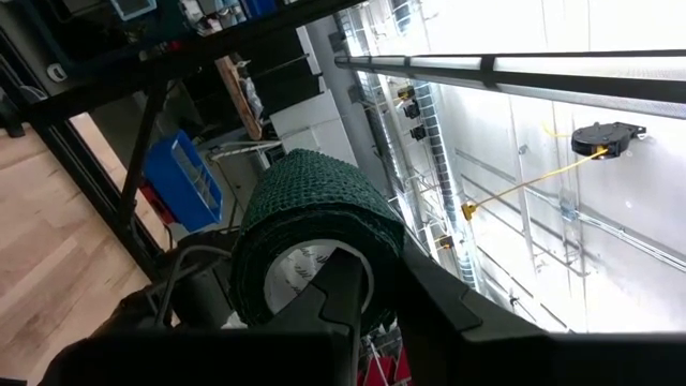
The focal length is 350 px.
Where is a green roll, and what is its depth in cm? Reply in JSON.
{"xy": [317, 212], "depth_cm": 9.1}
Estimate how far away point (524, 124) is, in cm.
314.2
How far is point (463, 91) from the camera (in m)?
3.874
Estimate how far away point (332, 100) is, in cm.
486.0
